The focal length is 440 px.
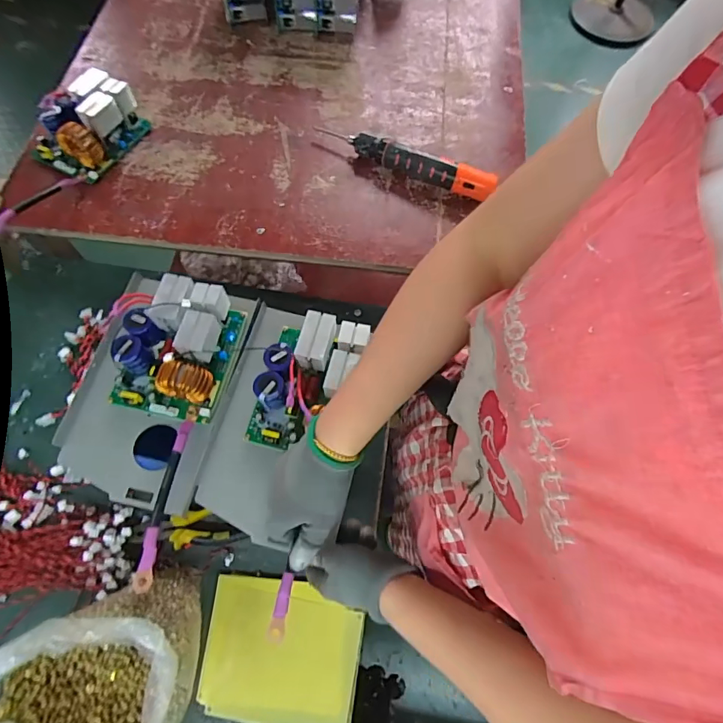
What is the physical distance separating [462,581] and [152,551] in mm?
305

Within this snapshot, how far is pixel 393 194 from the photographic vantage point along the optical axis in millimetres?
681

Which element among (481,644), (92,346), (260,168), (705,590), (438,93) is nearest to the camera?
(705,590)

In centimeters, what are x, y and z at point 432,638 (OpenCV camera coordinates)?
(5.7, 22.4, 35.9)

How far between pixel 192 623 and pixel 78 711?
0.373 feet

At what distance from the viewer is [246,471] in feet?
1.637

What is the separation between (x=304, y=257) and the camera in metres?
0.639

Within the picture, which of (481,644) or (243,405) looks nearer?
(481,644)

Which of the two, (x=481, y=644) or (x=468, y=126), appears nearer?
(x=481, y=644)

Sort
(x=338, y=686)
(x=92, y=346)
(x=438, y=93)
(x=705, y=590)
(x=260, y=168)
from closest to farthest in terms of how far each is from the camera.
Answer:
(x=705, y=590) < (x=338, y=686) < (x=92, y=346) < (x=260, y=168) < (x=438, y=93)

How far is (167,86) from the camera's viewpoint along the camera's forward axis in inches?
29.89

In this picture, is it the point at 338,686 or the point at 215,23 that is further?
the point at 215,23

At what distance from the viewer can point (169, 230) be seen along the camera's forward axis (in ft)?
2.124

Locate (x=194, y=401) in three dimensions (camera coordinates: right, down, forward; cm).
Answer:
(-19.1, 4.6, 51.0)

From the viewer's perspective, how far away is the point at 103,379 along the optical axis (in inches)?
20.74

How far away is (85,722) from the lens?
1.349 feet

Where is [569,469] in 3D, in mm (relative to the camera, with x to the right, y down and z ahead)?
(93, 48, 198)

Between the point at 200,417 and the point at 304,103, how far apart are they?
569 millimetres

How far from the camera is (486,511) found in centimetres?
29.5

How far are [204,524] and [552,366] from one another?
489 mm

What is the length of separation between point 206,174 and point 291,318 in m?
0.297

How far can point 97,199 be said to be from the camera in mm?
667

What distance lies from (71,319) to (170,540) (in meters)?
0.358
